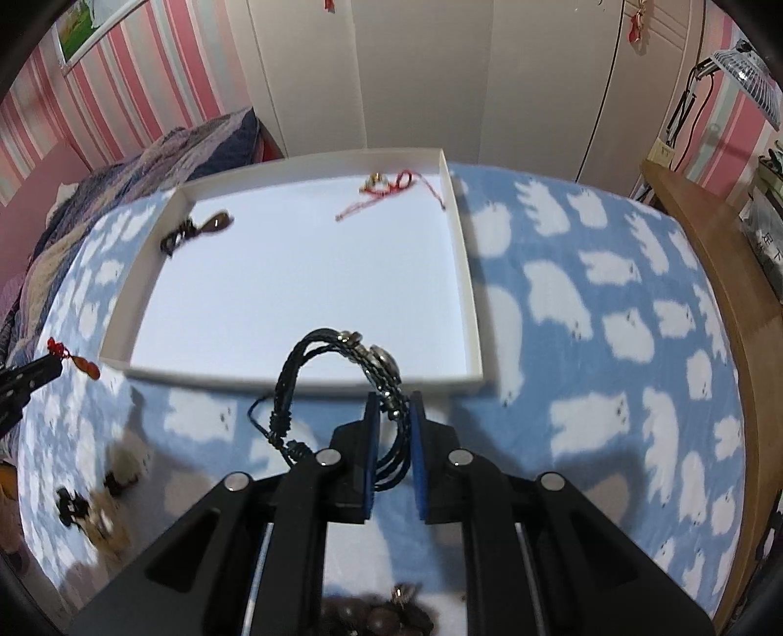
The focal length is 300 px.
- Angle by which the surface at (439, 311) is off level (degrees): 1
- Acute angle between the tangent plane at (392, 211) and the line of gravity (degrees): 90
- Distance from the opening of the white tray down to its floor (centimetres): 3
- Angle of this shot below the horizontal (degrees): 62
